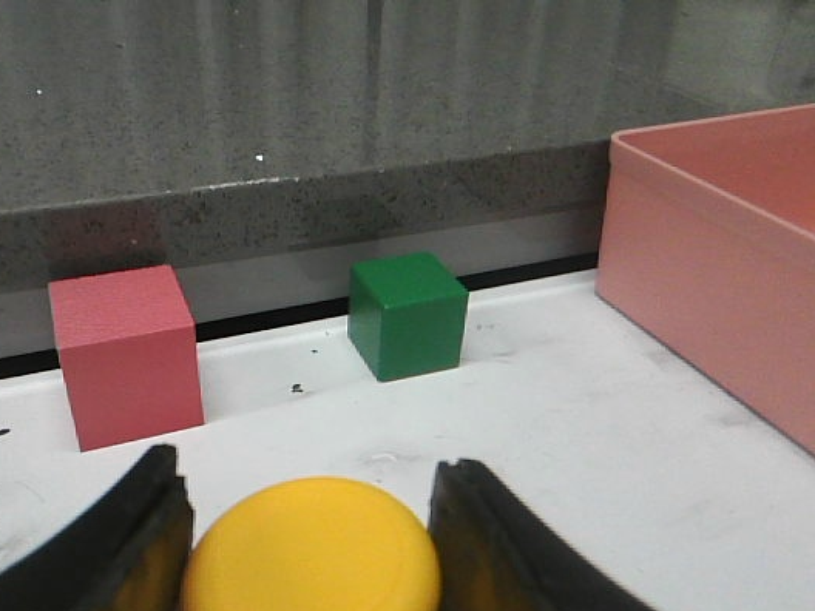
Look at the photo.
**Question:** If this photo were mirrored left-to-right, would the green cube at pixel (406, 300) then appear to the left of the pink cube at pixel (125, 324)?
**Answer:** Yes.

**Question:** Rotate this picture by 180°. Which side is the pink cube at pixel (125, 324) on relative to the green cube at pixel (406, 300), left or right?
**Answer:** Right.

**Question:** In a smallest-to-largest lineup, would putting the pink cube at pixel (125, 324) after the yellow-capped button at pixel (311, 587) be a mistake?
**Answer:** No.

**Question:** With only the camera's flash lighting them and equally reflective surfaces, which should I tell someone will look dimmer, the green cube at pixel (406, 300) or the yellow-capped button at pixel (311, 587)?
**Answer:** The green cube.

